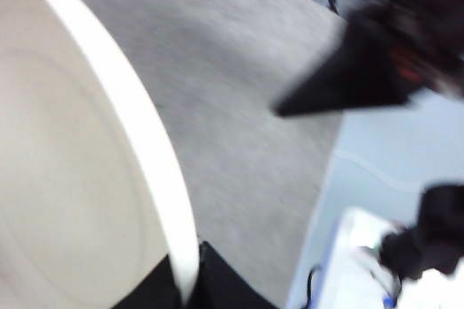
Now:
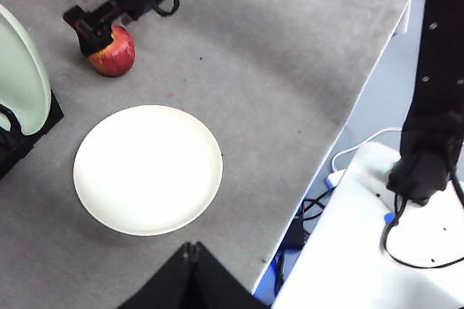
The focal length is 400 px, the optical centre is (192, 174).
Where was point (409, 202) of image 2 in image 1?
[404, 281]
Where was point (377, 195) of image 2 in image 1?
[373, 274]
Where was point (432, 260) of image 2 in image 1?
out of view
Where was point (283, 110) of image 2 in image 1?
[263, 174]
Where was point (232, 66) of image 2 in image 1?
[201, 117]
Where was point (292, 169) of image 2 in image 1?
[283, 249]
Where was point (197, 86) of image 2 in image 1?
hidden
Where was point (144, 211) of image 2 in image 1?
out of view
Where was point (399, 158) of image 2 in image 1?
[386, 229]
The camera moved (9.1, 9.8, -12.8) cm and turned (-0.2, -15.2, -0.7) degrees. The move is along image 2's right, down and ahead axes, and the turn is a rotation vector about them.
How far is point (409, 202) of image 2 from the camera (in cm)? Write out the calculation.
In image 1: (404, 281)
Lens distortion: small
Corrected for the turn = (404, 281) rotated by (0.2, 15.2, 0.7) degrees = (564, 306)
Disparity in x = 564 − 409 = 155 px
Pixels from centre = 564 − 192 = 372 px
Depth = (focal length × move right − pixels from centre × move ahead) / disparity = (400 × 9.1 − 372 × (-12.8)) / 155 = (3640 − (-4761.6)) / 155 = 8401.6 / 155 = 54.2 cm
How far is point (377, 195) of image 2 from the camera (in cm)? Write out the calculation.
In image 1: (373, 274)
Lens distortion: small
Corrected for the turn = (373, 274) rotated by (0.2, 15.2, 0.7) degrees = (520, 294)
Disparity in x = 520 − 377 = 143 px
Pixels from centre = 520 − 192 = 328 px
Depth = (focal length × move right − pixels from centre × move ahead) / disparity = (400 × 9.1 − 328 × (-12.8)) / 143 = (3640 − (-4198.4)) / 143 = 7838.4 / 143 = 54.8 cm
